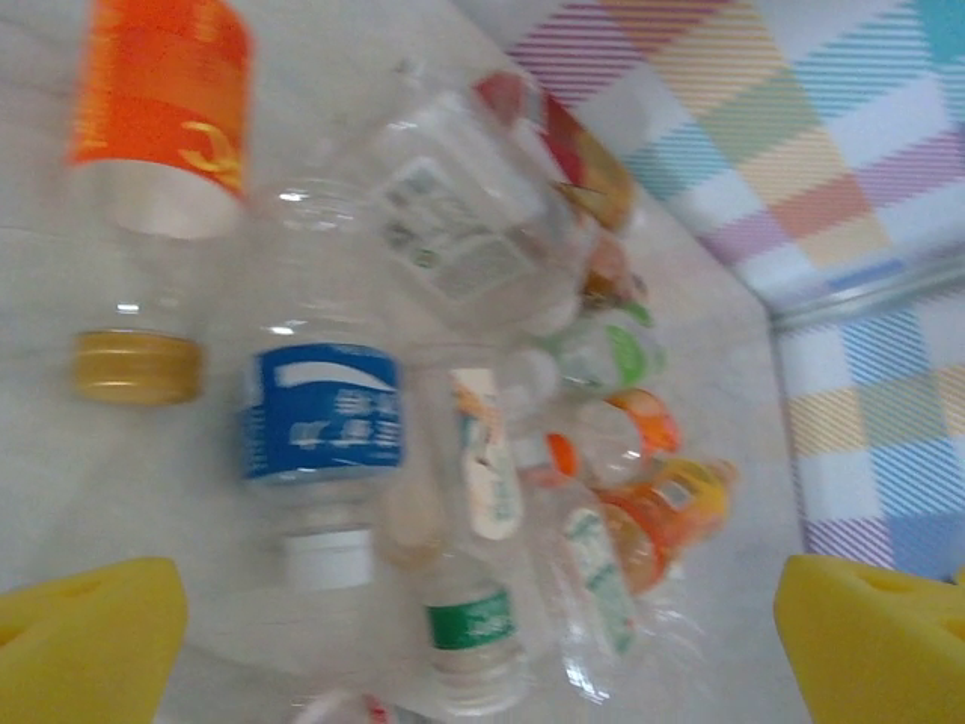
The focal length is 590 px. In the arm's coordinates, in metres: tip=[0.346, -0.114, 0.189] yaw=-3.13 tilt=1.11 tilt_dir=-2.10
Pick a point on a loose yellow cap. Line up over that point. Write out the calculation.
Loose yellow cap: pixel (140, 367)
Going straight down, the gripper lands at: (115, 610)
Error right in the picture: about -0.021 m (measured parallel to the ground, though from here the point appears right of the landing spot)
Error up in the picture: about 0.071 m
Picture right, in the arm's axes = (cos(yaw), sin(yaw)) = (cos(-3.13), sin(-3.13)) = (-1.000, -0.012)
Picture up, in the arm's axes = (-sin(yaw), cos(yaw)) = (0.012, -1.000)
Move = error right * picture right + error up * picture up = -0.021 * (-1.000, -0.012) + 0.071 * (0.012, -1.000) = (0.022, -0.071) m
New position = tip + move = (0.346, -0.114) + (0.022, -0.071) = (0.368, -0.185) m
Length of the move = sqrt(0.022^2 + (-0.071)^2) = 0.074 m
Lined up before the move (within 0.02 m)? 0.074 >= 0.02, so no
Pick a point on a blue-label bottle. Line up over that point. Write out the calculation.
Blue-label bottle: pixel (324, 415)
Going straight down, the gripper lands at: (115, 610)
Error right in the picture: about 0.037 m
Error up in the picture: about 0.065 m
Picture right, in the arm's axes = (cos(yaw), sin(yaw)) = (cos(-3.13), sin(-3.13)) = (-1.000, -0.012)
Picture up, in the arm's axes = (-sin(yaw), cos(yaw)) = (0.012, -1.000)
Move = error right * picture right + error up * picture up = 0.037 * (-1.000, -0.012) + 0.065 * (0.012, -1.000) = (-0.036, -0.065) m
New position = tip + move = (0.346, -0.114) + (-0.036, -0.065) = (0.310, -0.179) m
Length of the move = sqrt((-0.036)^2 + (-0.065)^2) = 0.074 m
Lined up before the move (within 0.02 m)? 0.074 >= 0.02, so no
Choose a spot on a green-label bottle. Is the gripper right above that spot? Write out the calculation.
Green-label bottle: pixel (475, 625)
Going straight down, the gripper lands at: (115, 610)
Error right in the picture: about 0.131 m
Error up in the picture: about -0.005 m
Picture right, in the arm's axes = (cos(yaw), sin(yaw)) = (cos(-3.13), sin(-3.13)) = (-1.000, -0.012)
Picture up, in the arm's axes = (-sin(yaw), cos(yaw)) = (0.012, -1.000)
Move = error right * picture right + error up * picture up = 0.131 * (-1.000, -0.012) + (-0.005) * (0.012, -1.000) = (-0.131, 0.003) m
New position = tip + move = (0.346, -0.114) + (-0.131, 0.003) = (0.215, -0.111) m
Length of the move = sqrt((-0.131)^2 + 0.003^2) = 0.131 m
Lined up (within 0.02 m)? 0.131 >= 0.02, so no
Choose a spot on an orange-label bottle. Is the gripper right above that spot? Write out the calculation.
Orange-label bottle: pixel (159, 106)
Going straight down, the gripper lands at: (115, 610)
Error right in the picture: about -0.040 m (measured parallel to the ground, though from here the point appears right of the landing spot)
Error up in the picture: about 0.154 m
Picture right, in the arm's axes = (cos(yaw), sin(yaw)) = (cos(-3.13), sin(-3.13)) = (-1.000, -0.012)
Picture up, in the arm's axes = (-sin(yaw), cos(yaw)) = (0.012, -1.000)
Move = error right * picture right + error up * picture up = -0.040 * (-1.000, -0.012) + 0.154 * (0.012, -1.000) = (0.042, -0.154) m
New position = tip + move = (0.346, -0.114) + (0.042, -0.154) = (0.388, -0.268) m
Length of the move = sqrt(0.042^2 + (-0.154)^2) = 0.160 m
Lined up (within 0.02 m)? 0.160 >= 0.02, so no
